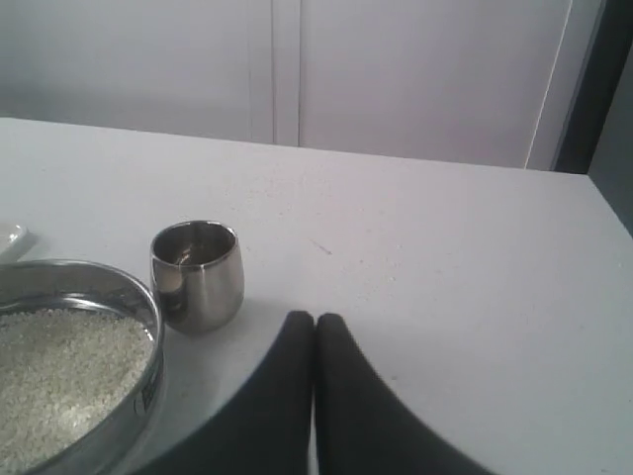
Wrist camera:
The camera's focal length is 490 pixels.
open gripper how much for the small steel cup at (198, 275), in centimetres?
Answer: ~7.8 centimetres
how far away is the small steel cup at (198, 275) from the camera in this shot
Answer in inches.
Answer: ~15.1 inches
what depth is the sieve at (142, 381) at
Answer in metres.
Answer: ~0.311 metres
